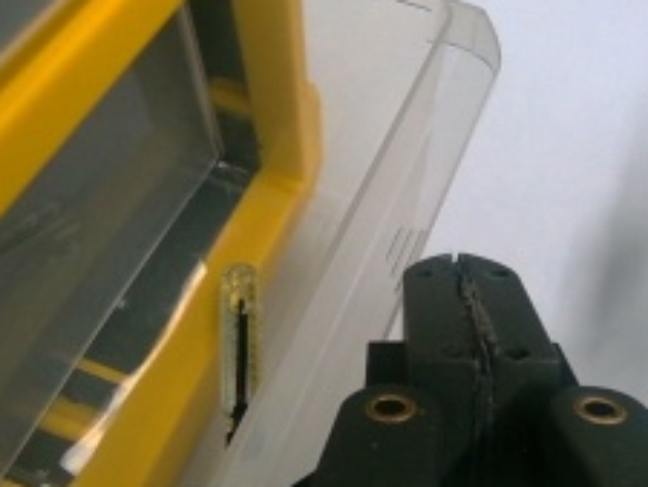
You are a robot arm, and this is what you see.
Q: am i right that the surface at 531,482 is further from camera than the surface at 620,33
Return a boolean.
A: false
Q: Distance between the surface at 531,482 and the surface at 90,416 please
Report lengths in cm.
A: ~12.6 cm
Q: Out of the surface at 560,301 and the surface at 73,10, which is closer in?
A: the surface at 73,10
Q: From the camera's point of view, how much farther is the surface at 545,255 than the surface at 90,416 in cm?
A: ~5.0 cm
